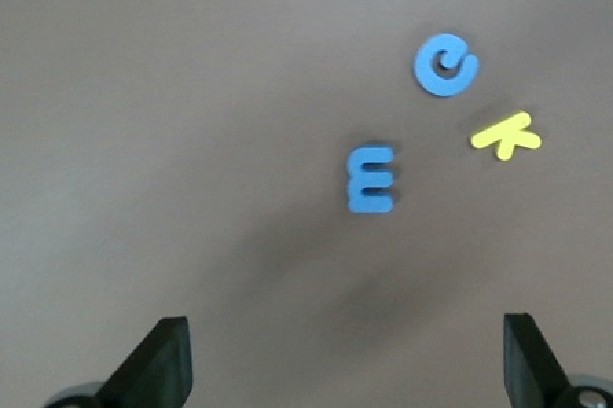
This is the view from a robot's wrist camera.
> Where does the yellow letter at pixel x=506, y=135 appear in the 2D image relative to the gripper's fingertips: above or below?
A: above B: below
A
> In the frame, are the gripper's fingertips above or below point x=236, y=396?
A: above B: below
A
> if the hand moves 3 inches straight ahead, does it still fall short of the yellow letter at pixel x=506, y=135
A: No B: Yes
B
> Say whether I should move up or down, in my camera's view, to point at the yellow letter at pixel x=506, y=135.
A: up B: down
A
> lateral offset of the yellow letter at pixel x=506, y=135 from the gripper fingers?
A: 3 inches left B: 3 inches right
B
